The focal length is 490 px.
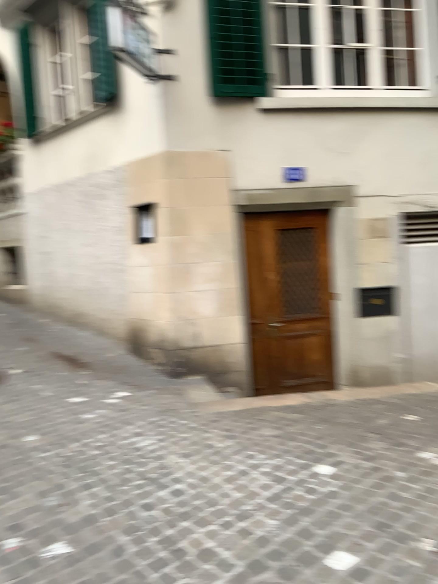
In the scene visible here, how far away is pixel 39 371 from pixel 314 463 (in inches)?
126

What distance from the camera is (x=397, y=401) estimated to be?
4.07 m

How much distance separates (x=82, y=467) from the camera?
2.96 meters

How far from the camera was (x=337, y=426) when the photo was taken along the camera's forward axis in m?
3.49

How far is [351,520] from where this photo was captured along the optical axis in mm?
2271

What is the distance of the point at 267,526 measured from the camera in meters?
2.26

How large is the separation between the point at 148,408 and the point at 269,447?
4.15ft

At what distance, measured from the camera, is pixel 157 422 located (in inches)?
145

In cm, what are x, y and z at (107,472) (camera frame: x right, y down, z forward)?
(-66, 110, 289)

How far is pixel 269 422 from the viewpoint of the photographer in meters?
3.63

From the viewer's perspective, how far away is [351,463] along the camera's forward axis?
2.86 m

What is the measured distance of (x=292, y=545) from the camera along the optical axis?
2115 mm

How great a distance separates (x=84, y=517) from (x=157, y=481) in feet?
1.50

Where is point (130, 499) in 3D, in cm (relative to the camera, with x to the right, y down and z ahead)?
(-46, 113, 257)

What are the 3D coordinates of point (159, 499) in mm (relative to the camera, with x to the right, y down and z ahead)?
(-305, 1118, 2547)
